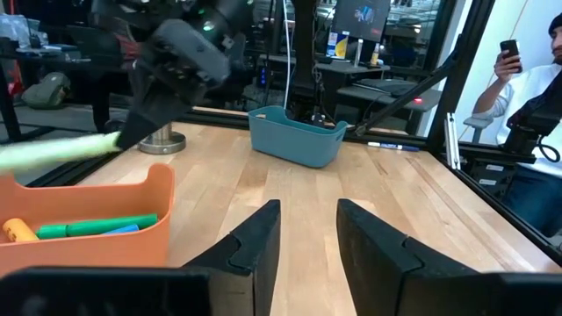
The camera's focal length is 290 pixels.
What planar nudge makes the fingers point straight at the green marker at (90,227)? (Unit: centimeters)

left by 24.0 cm, down by 13.4 cm

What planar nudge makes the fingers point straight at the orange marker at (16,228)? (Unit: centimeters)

left by 31.0 cm, down by 12.3 cm

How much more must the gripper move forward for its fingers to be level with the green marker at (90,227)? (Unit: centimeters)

19.0 cm

